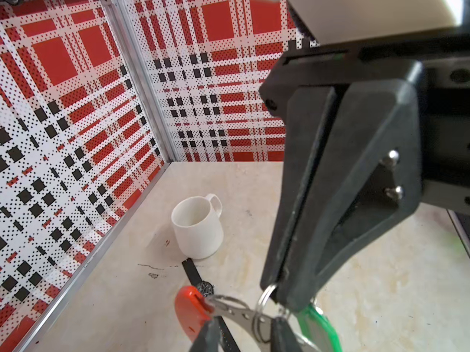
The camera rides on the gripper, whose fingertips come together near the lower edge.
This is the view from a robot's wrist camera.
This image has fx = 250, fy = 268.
Measured left/right from the fingertips, the white mug sits 4.1 in to the left.
For the fingertips to be even with the white mug, the arm must advance 14.9 in.
